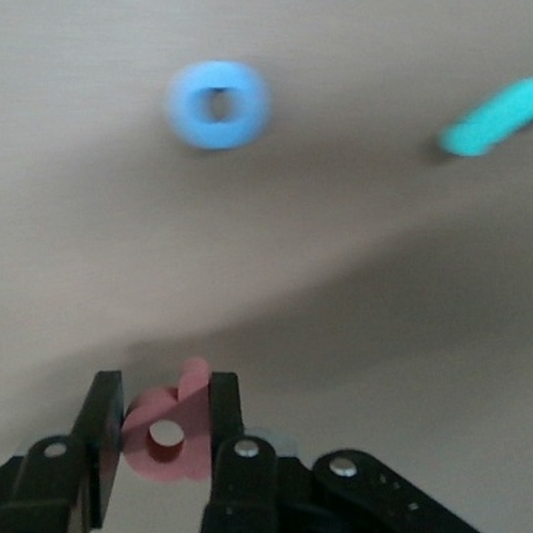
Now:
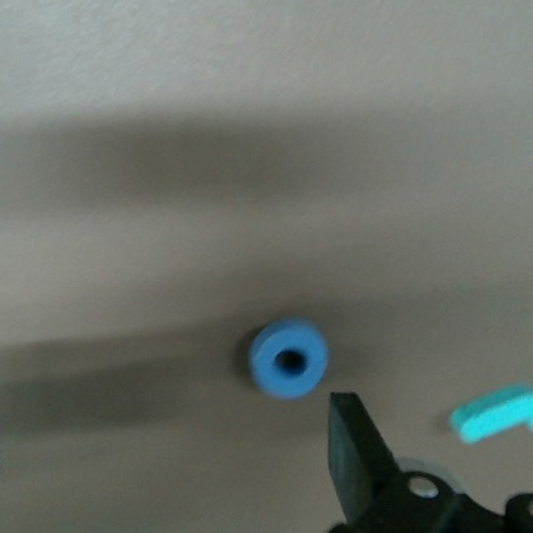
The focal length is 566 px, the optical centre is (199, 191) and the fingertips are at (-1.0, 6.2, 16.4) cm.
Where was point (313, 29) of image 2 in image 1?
out of view
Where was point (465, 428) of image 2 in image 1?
[460, 144]
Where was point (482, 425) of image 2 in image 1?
[481, 135]
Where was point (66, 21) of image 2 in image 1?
out of view
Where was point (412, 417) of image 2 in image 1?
[392, 147]
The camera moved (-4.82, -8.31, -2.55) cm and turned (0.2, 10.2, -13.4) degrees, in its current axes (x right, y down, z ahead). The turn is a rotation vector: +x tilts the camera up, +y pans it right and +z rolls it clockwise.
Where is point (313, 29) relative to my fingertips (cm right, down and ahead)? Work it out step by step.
In image 1: out of view, so can't triangulate
Depth by eye ≈ 17.5 cm
Right of the camera = (x - centre x) · depth / focal length = (313 - 199) · 17.5 / 566 = 3.5 cm
Down from the camera = (y - centre y) · depth / focal length = (29 - 191) · 17.5 / 566 = -5.0 cm
From the fingertips = (right, down, depth) - fingertips = (3.5, -5.0, 17.5) - (-1.0, 6.2, 16.4) = (4.5, -11.2, 1.1) cm
Between the fingers? no
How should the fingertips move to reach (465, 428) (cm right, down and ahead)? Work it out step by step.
In image 1: (460, 144)
Lens distortion: small
Corrected for the turn = (460, 144) rotated by (-0.2, -10.2, 13.4) degrees = (350, 195)
Parallax in y = 195 - 428 = -233 px
Pixels from centre = 195 - 191 = 4 px
Depth = (focal length · move down - pixels from centre · move ahead) / parallax = (566 · (-8.31) - 4 · (-2.55)) / (-233) = (-4703.46 - (-10.2)) / (-233) = -4693.26 / (-233) = 20.1 cm
Right of the camera = (x - centre x) · depth / focal length = (465 - 199) · 20.1 / 566 = 9.4 cm
Down from the camera = (y - centre y) · depth / focal length = (428 - 191) · 20.1 / 566 = 8.4 cm
From the fingertips = (right, down, depth) - fingertips = (9.4, 8.4, 20.1) - (-1.0, 6.2, 16.4) = (10.4, 2.2, 3.7) cm
Between the fingers? no
